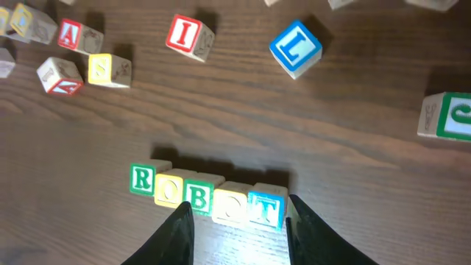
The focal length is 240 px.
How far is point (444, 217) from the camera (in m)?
0.182
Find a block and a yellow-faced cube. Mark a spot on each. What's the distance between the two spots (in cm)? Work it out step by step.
Block: pixel (295, 47), depth ≈ 18.3 cm
Yellow-faced cube: pixel (171, 179), depth ≈ 22.1 cm
Offset in the image plane ≈ 15.2 cm
Depth offset = 22.1 - 18.3 = 3.8 cm
Total distance = √(offset in the image plane² + depth offset²) = √(15.2² + 3.8²) = 15.7 cm
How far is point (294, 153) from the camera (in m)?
0.216
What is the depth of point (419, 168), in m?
0.186
